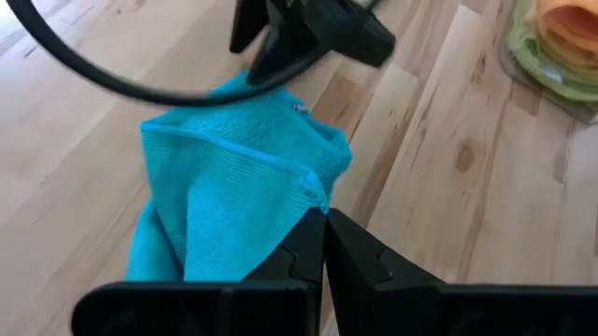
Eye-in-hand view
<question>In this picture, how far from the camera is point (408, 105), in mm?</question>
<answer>~301 mm.</answer>
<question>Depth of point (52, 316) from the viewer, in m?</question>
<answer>~0.187 m.</answer>
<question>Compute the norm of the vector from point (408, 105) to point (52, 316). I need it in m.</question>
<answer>~0.326 m.</answer>
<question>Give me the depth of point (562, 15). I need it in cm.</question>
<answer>~32.0 cm.</answer>
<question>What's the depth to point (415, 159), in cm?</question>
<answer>~28.4 cm.</answer>
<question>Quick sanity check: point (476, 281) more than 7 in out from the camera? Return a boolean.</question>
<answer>True</answer>
